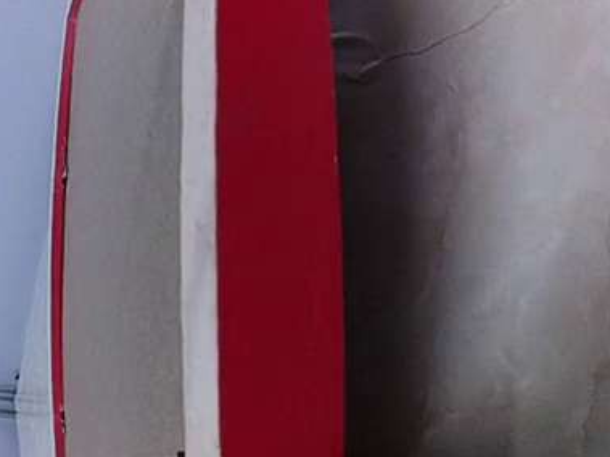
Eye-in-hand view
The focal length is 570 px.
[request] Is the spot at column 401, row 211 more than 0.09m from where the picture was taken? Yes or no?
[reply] Yes.
